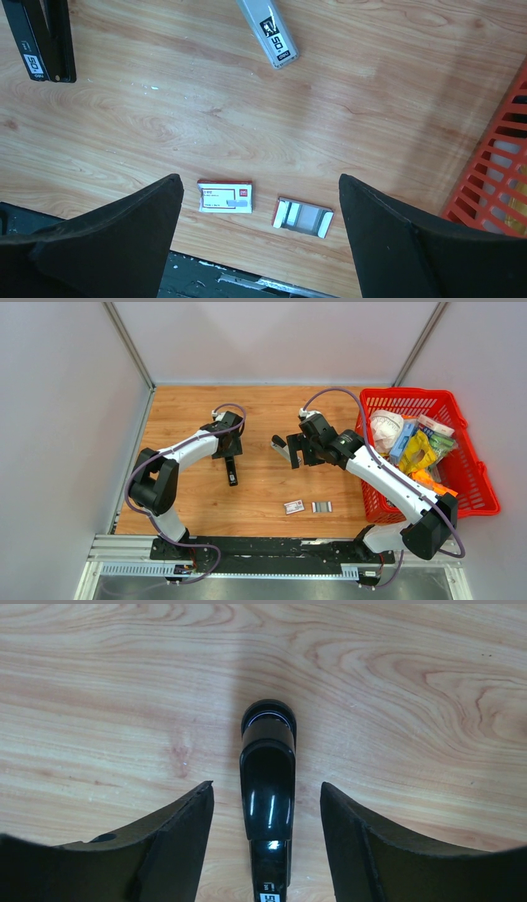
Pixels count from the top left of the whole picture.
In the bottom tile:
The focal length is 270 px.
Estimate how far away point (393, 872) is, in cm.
6.4
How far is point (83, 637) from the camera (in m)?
0.166
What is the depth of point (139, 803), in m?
0.205
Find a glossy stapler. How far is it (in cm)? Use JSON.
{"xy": [267, 759], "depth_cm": 12.5}
